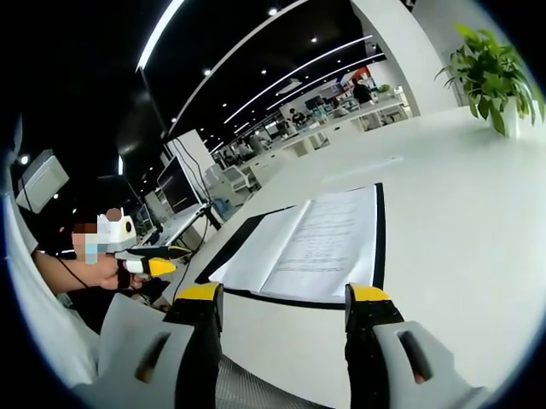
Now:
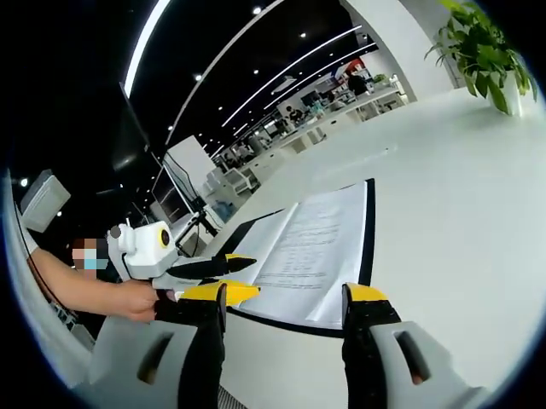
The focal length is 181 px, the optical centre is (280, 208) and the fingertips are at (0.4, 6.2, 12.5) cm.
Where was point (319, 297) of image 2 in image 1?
[342, 277]
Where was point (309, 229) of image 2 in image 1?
[325, 223]
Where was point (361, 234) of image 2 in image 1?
[374, 230]
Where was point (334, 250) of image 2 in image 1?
[352, 240]
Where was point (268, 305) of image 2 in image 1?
[291, 286]
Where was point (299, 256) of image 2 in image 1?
[318, 244]
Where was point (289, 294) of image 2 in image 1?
[312, 276]
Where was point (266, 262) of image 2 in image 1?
[285, 250]
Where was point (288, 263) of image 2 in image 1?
[309, 251]
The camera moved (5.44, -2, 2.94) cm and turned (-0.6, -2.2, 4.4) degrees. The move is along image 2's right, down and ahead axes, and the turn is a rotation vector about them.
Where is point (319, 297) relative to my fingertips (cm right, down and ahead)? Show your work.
In image 1: (342, 277)
Lens distortion: too large to triangulate
Depth: about 19.0 cm
Right of the camera: about 4.5 cm
Down from the camera: about 10.4 cm
Offset = (right, down, depth) - fingertips = (4.5, 10.4, 19.0) - (0.4, 6.2, 12.5) = (4.1, 4.2, 6.5) cm
Between the fingers? no
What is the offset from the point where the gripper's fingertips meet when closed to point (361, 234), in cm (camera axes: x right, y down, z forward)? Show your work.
In image 1: (374, 230)
Lens distortion: too large to triangulate
Depth: about 23.9 cm
Right of the camera: about 11.6 cm
Down from the camera: about 3.8 cm
Offset = (right, down, depth) - fingertips = (11.6, 3.8, 23.9) - (0.4, 6.2, 12.5) = (11.2, -2.4, 11.4) cm
Between the fingers? no
